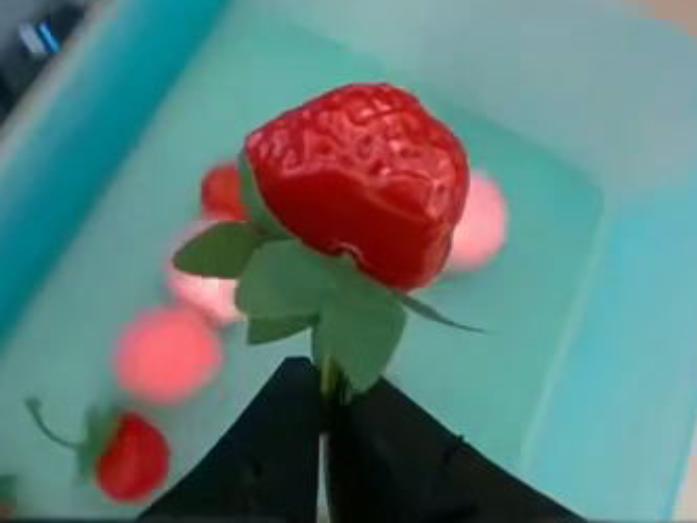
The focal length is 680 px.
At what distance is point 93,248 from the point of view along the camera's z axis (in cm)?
21.8

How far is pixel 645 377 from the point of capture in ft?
0.846

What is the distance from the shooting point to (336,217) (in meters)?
0.098

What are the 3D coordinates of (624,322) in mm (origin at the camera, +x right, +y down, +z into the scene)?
(99, 22, 262)

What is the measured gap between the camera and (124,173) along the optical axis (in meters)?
0.229

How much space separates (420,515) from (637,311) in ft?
0.742

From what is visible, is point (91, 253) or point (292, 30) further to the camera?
point (292, 30)

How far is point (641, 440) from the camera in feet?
0.819

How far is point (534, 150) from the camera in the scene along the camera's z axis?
276 millimetres

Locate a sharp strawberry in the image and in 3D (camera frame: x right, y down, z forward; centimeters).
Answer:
(362, 179), at (0.1, -1.1, 9.5)

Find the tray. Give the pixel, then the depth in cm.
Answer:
(632, 284), 26.8 cm

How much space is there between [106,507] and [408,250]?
0.479 feet

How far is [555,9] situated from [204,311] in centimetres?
15.1

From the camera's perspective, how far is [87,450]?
19.6 cm

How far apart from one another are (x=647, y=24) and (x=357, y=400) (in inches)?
7.56

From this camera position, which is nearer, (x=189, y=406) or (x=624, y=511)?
(x=189, y=406)

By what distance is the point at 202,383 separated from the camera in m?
0.201

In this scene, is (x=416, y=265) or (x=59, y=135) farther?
(x=59, y=135)

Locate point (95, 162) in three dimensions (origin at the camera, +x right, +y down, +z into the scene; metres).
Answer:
(-0.081, -0.032, 0.210)
